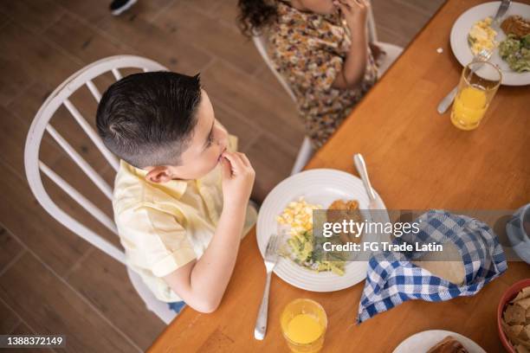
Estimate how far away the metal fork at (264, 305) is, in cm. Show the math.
Endpoints: (274, 234), (259, 340)
Physical size ≈ 21.2 cm
Size in the image = sqrt((274 - 259)^2 + (340 - 234)^2) = 107 px
Focal length ≈ 470 px
Distance from the camera = focal length * physical size / size in the image = 470 * 21.2 / 107 = 93.1 cm
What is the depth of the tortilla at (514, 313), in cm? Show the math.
Endpoints: (502, 316), (529, 316)
Physical size ≈ 4.6 cm
Size in the image = 529 - 502 = 27 px
Distance from the camera = focal length * physical size / size in the image = 470 * 4.6 / 27 = 80.1 cm
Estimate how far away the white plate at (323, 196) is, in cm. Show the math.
Endpoints: (317, 168), (317, 292)
Physical size ≈ 27.4 cm
Size in the image = 292 - 168 = 124 px
Distance from the camera = focal length * physical size / size in the image = 470 * 27.4 / 124 = 103.9 cm
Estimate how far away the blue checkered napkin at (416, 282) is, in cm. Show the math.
Endpoints: (361, 295), (507, 259)
Physical size ≈ 27.6 cm
Size in the image = sqrt((507 - 361)^2 + (295 - 259)^2) = 150 px
Distance from the camera = focal length * physical size / size in the image = 470 * 27.6 / 150 = 86.5 cm
